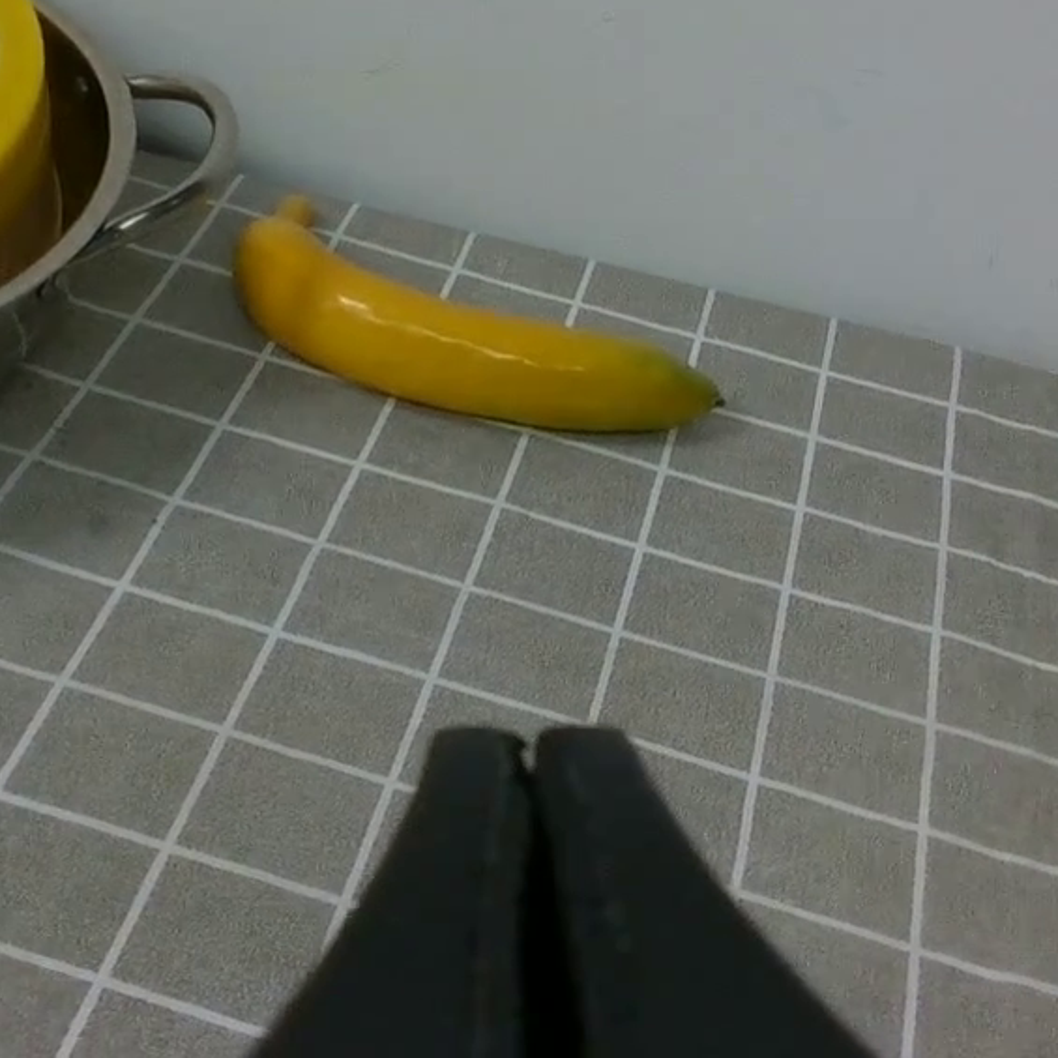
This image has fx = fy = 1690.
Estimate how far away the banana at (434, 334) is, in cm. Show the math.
Actual size ≈ 16.1 cm
Edges: (236, 251), (659, 429)
Size in pixels = sqrt((659 - 236)^2 + (429 - 251)^2) = 459 px
Distance = focal length * actual size / size in pixels = 1690 * 16.1 / 459 = 59.3 cm
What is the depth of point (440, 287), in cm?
64.2
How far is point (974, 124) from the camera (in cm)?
60.6
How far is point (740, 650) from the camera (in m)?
0.517
